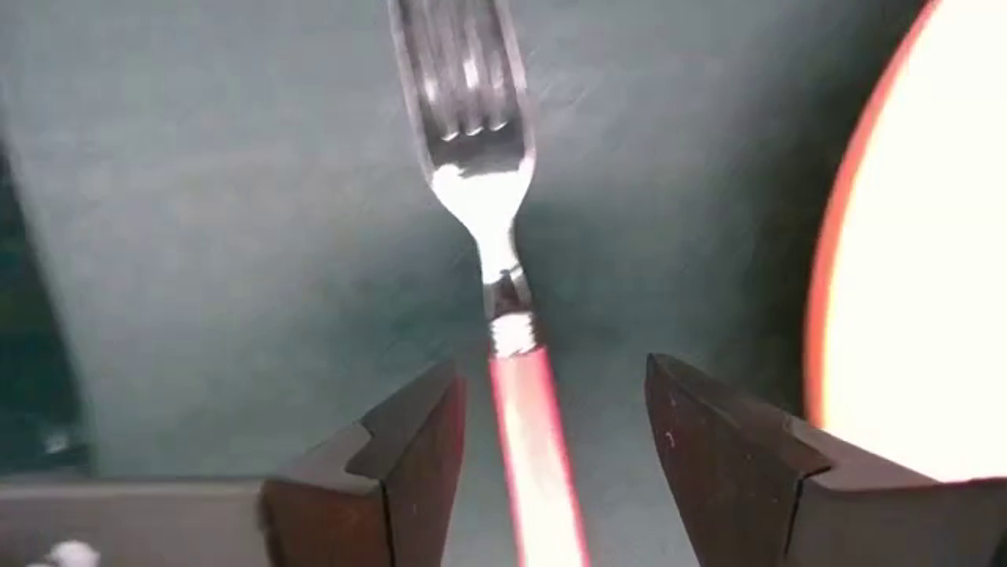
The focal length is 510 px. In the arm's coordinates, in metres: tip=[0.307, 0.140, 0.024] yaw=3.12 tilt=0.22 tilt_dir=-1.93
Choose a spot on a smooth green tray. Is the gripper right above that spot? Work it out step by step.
Smooth green tray: at (222, 237)
Spot straight below the gripper: (543, 353)
Offset right in the image ≈ -0.082 m
Offset up in the image ≈ 0.028 m
Image right, in the arm's axes = (cos(yaw), sin(yaw)) = (cos(3.12), sin(3.12)) = (-1.000, 0.022)
Image up, in the arm's axes = (-sin(yaw), cos(yaw)) = (-0.022, -1.000)
Move = offset right × image right + offset up × image up = -0.082 × (-1.000, 0.022) + 0.028 × (-0.022, -1.000) = (0.081, -0.030) m
Goal = tip + move = (0.307, 0.140) + (0.081, -0.030) = (0.388, 0.110) m
Distance to move = √(0.081² + (-0.030)²) = 0.086 m
Lined up (within 0.02 m)? 0.086 ≥ 0.02, so no
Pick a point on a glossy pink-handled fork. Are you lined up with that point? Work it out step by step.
Glossy pink-handled fork: at (491, 254)
Spot straight below the gripper: (543, 353)
Offset right in the image ≈ -0.013 m
Offset up in the image ≈ 0.024 m
Image right, in the arm's axes = (cos(yaw), sin(yaw)) = (cos(3.12), sin(3.12)) = (-1.000, 0.022)
Image up, in the arm's axes = (-sin(yaw), cos(yaw)) = (-0.022, -1.000)
Move = offset right × image right + offset up × image up = -0.013 × (-1.000, 0.022) + 0.024 × (-0.022, -1.000) = (0.012, -0.024) m
Goal = tip + move = (0.307, 0.140) + (0.012, -0.024) = (0.319, 0.116) m
Distance to move = √(0.012² + (-0.024)²) = 0.027 m
Lined up (within 0.02 m)? 0.027 ≥ 0.02, so no
